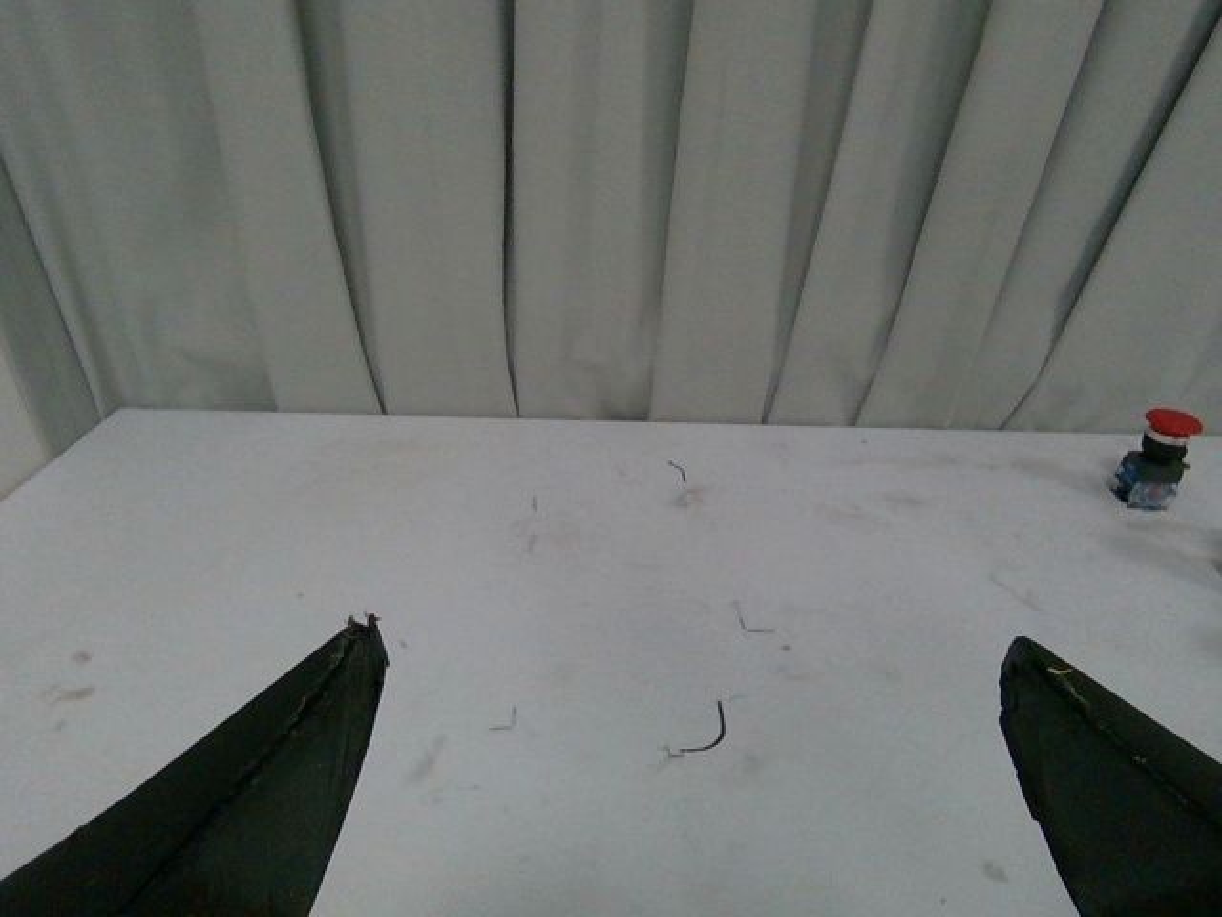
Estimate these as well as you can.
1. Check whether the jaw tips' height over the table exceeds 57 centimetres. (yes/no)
No.
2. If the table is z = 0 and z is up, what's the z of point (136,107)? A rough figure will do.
It's 26 centimetres up.
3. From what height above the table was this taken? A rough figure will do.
It's 33 centimetres up.
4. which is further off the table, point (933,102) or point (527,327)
It's point (933,102).
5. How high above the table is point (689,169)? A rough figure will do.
It's 23 centimetres up.
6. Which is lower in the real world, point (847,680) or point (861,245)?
It's point (847,680).
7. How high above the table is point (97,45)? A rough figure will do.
It's 30 centimetres up.
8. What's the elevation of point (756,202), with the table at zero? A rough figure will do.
It's 21 centimetres up.
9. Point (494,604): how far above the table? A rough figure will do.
Its height is 0 centimetres.
